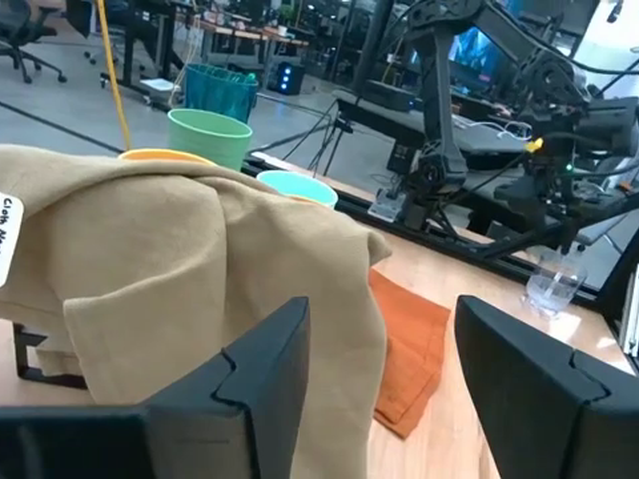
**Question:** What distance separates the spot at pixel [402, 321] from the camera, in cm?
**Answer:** 50.3cm

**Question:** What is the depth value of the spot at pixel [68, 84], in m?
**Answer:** 3.470m

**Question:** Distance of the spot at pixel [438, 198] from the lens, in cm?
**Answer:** 74.8cm

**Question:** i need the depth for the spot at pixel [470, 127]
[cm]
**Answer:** 136.6cm

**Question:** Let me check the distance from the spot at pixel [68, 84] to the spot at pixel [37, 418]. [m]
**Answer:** 4.125m

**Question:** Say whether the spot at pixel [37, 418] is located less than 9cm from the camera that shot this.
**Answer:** Yes

